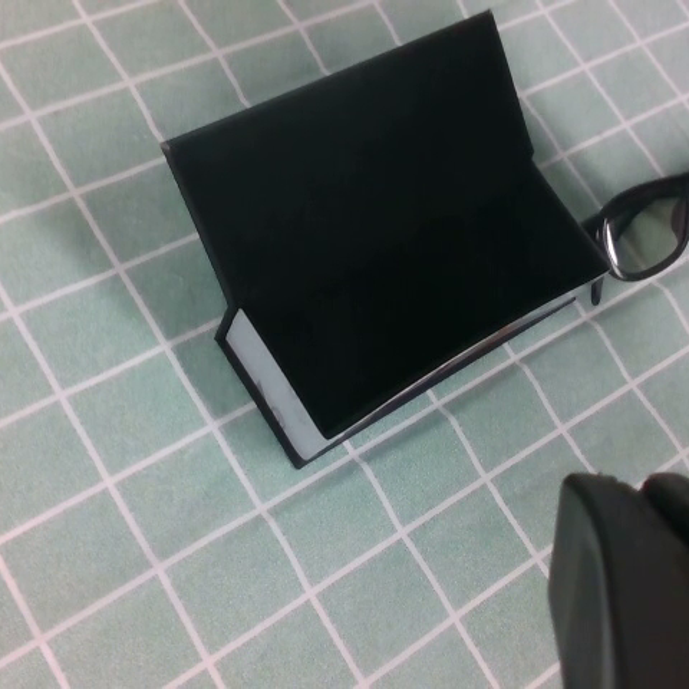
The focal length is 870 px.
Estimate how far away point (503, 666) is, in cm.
35.3
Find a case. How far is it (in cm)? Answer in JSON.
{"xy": [391, 259], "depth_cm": 35.8}
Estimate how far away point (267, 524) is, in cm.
34.7
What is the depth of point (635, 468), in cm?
40.0
